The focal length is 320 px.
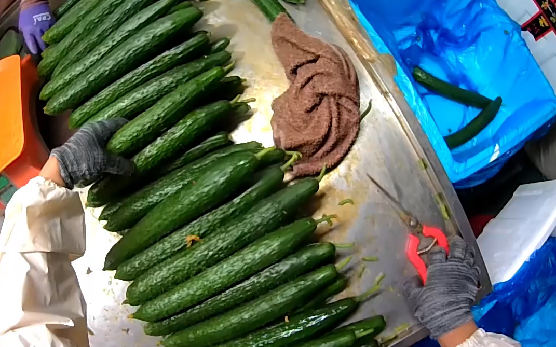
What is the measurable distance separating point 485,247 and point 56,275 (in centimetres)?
73.6

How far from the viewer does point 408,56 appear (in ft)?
2.18

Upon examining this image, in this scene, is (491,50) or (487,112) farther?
(487,112)

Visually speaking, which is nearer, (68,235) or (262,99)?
(68,235)

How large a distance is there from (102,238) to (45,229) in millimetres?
197

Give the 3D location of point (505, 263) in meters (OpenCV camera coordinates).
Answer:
(0.404, 0.151, 0.440)

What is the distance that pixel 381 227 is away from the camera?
0.44 m

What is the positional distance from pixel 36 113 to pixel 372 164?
0.59 metres

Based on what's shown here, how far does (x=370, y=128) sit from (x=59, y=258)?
0.45 meters

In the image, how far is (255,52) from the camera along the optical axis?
1.571 ft

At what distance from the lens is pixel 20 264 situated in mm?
245

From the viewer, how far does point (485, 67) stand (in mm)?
616

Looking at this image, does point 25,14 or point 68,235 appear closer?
point 68,235

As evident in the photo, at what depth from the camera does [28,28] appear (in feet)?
1.43

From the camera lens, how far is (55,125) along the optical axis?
0.48 metres

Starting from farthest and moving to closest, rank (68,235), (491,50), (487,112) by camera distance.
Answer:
(487,112) → (491,50) → (68,235)

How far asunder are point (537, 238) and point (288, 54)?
0.53 metres

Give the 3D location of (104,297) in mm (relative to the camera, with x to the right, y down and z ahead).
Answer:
(-293, 208, 452)

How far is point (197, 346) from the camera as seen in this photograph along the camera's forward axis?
0.37 metres

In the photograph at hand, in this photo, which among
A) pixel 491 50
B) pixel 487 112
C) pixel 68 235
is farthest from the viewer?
pixel 487 112

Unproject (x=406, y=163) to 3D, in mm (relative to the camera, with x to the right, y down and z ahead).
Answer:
(189, -17, 444)

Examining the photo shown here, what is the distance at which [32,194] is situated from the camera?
27.6cm

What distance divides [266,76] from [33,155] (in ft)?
1.38
